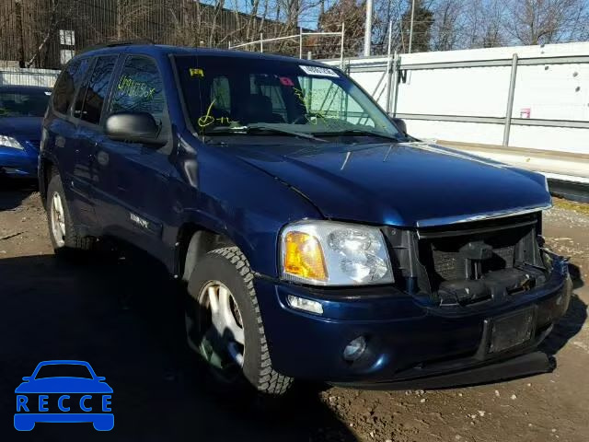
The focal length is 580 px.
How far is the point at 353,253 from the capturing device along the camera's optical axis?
256cm

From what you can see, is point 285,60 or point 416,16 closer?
point 285,60

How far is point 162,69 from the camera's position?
12.3 feet

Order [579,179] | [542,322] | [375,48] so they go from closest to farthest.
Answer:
[542,322] < [579,179] < [375,48]

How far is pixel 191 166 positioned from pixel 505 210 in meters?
1.67

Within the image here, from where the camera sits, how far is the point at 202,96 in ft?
11.9

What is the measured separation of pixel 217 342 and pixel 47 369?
1.13 m

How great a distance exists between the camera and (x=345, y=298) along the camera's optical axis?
97.6 inches

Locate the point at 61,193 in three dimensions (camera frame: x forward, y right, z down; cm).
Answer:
(528, -212, -25)

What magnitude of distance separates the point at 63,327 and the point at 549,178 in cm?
758

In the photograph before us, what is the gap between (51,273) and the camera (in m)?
5.25

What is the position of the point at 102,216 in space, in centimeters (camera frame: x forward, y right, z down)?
(437, -144, -3)

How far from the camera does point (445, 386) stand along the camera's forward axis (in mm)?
2738

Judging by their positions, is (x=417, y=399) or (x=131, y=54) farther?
(x=131, y=54)

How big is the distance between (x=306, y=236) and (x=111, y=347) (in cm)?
192

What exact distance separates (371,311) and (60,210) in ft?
12.9

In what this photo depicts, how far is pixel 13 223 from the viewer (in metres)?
7.09

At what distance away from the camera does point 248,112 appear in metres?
3.74

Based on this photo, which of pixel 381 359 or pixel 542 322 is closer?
pixel 381 359

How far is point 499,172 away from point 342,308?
139 cm

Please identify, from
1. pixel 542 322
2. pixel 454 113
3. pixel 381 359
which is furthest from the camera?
pixel 454 113

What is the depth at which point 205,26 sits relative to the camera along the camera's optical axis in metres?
25.1

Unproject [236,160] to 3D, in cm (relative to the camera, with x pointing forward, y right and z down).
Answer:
(301, -30, -31)
